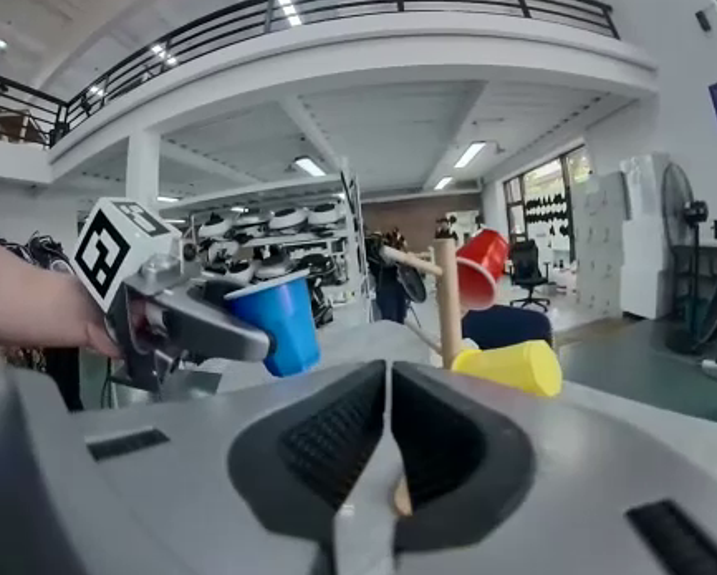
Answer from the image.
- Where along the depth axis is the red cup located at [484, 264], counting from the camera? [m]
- 0.226 m
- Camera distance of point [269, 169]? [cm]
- 435.0 cm
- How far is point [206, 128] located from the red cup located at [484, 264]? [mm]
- 3623 mm
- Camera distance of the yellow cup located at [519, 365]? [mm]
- 170 mm
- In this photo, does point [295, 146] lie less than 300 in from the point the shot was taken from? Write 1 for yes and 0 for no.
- 1
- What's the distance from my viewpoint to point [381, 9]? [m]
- 1.450 m
